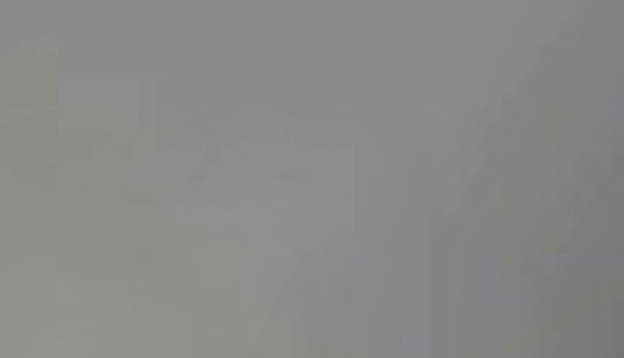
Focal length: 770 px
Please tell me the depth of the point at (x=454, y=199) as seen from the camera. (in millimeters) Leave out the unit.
535
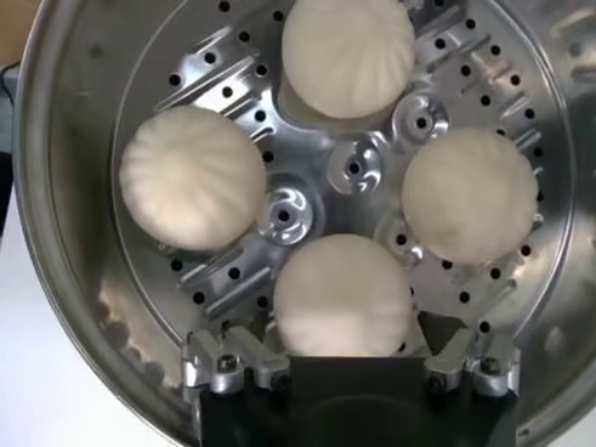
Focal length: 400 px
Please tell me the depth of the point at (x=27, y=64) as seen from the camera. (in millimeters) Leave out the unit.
168
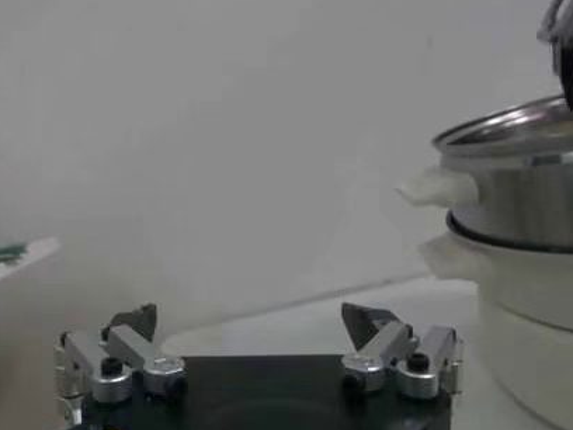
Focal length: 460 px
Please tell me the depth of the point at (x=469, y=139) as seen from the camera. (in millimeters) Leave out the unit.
467
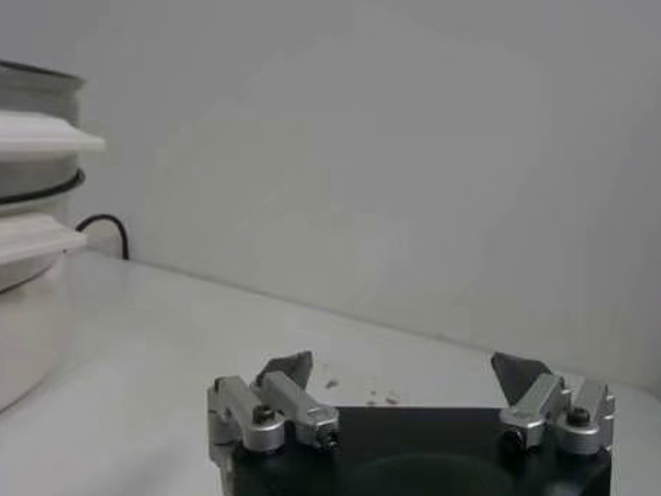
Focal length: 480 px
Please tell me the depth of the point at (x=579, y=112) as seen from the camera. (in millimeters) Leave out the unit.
451
